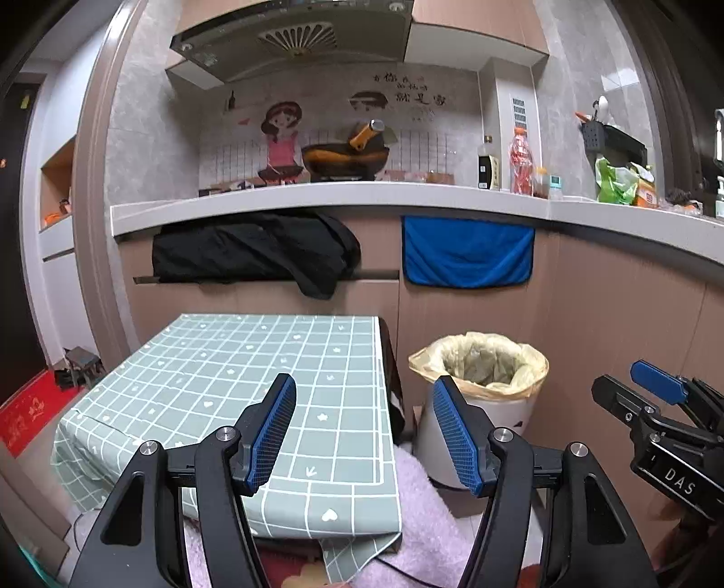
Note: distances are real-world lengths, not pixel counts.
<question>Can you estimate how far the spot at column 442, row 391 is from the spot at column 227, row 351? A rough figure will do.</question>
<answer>around 54 cm</answer>
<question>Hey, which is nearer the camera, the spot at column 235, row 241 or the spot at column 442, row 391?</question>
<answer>the spot at column 442, row 391</answer>
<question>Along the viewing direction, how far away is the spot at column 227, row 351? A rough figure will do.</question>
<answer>around 53 cm</answer>
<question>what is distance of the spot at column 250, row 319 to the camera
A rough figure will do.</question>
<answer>around 69 cm</answer>
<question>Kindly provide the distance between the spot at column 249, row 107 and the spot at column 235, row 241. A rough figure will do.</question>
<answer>around 89 cm</answer>
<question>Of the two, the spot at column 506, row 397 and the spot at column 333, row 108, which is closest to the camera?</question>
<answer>the spot at column 506, row 397</answer>
